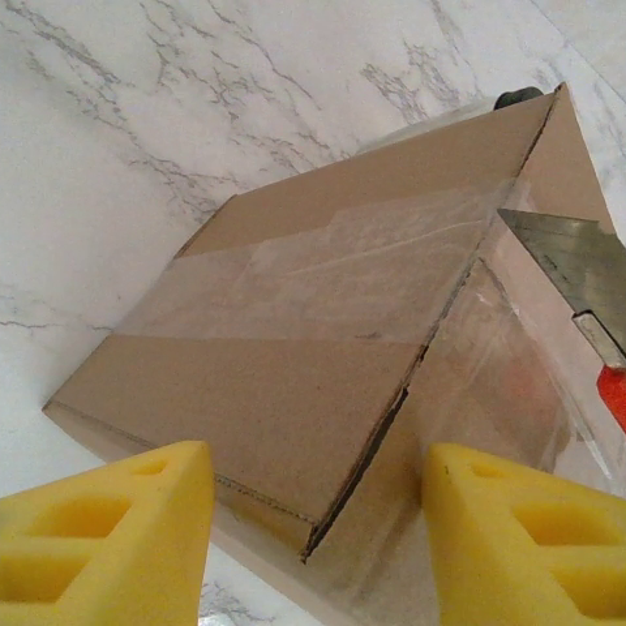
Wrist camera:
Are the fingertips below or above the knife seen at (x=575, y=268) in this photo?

below

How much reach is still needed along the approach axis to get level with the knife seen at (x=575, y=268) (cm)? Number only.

2.1

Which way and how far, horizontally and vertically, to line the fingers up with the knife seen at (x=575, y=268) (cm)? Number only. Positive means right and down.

[4.9, -3.2]

